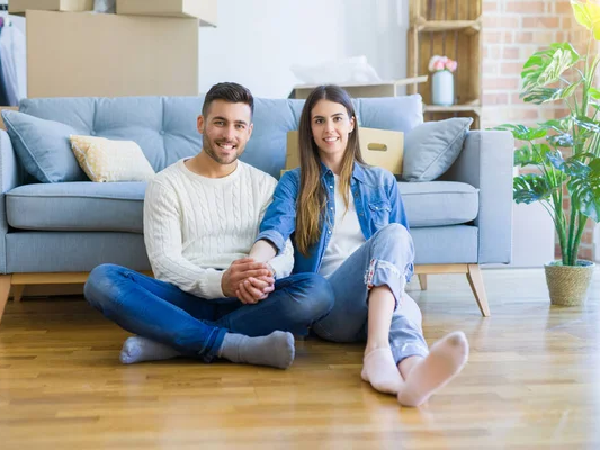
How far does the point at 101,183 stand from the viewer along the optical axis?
2.59 m

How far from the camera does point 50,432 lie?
142 cm

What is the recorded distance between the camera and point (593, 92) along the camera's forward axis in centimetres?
290

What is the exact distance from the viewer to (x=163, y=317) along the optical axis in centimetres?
186

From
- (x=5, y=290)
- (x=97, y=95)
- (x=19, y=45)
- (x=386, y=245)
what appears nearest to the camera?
(x=386, y=245)

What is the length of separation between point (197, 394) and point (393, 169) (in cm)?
137

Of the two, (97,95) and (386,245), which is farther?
(97,95)

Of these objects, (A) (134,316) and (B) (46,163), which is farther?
(B) (46,163)

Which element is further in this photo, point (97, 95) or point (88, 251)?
point (97, 95)

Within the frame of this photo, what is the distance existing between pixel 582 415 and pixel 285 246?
0.88 meters

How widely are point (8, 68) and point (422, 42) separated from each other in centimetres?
252

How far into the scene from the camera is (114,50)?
354cm

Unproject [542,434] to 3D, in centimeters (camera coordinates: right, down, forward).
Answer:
(45, 39, 141)

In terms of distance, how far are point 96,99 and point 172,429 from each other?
1.97 meters

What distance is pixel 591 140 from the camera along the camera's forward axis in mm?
2870

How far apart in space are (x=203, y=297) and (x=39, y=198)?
78 centimetres

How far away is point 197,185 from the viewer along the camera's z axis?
6.86ft

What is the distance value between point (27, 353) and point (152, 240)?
49 cm

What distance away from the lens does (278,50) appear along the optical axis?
4.71 metres

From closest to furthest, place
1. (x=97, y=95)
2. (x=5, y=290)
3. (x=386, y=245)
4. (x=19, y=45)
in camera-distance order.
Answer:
(x=386, y=245) → (x=5, y=290) → (x=97, y=95) → (x=19, y=45)

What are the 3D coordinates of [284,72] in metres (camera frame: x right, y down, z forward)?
(-0.10, -0.95, 4.71)

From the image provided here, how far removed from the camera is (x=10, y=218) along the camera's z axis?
244 centimetres

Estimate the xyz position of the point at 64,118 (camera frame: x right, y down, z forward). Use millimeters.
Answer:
(-937, -424, 3004)
